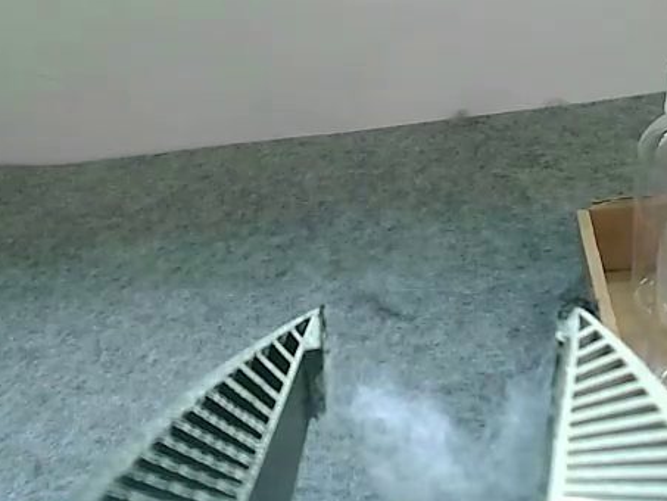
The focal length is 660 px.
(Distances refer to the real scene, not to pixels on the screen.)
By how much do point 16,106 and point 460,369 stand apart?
0.416 m

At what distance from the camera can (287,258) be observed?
0.393 metres

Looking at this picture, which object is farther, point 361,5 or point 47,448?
point 361,5

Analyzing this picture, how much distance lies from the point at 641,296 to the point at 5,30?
1.501ft

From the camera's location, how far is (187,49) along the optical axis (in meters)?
0.471

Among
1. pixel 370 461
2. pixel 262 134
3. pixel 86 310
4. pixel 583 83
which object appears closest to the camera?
pixel 370 461

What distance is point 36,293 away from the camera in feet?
1.388

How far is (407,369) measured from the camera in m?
0.310

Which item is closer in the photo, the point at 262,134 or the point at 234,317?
the point at 234,317

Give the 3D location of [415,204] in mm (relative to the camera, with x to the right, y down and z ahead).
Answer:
(51, -28, 405)

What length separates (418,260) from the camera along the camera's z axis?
1.199 feet

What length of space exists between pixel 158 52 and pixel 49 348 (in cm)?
22.2

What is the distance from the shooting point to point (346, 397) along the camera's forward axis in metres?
0.306

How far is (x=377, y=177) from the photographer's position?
0.437 meters

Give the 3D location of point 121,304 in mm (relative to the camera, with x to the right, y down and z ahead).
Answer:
(-125, 32, 396)

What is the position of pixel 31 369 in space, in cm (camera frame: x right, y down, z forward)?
(-16.6, 6.5, 37.1)

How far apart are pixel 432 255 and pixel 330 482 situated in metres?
0.141

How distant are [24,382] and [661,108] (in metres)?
0.415

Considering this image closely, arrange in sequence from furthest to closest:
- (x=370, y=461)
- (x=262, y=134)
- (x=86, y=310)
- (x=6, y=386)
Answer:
(x=262, y=134) → (x=86, y=310) → (x=6, y=386) → (x=370, y=461)

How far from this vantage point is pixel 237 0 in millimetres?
443

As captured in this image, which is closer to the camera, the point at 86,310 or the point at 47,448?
the point at 47,448

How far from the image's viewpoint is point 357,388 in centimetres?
30.9

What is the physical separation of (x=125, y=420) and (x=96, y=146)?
0.939 ft
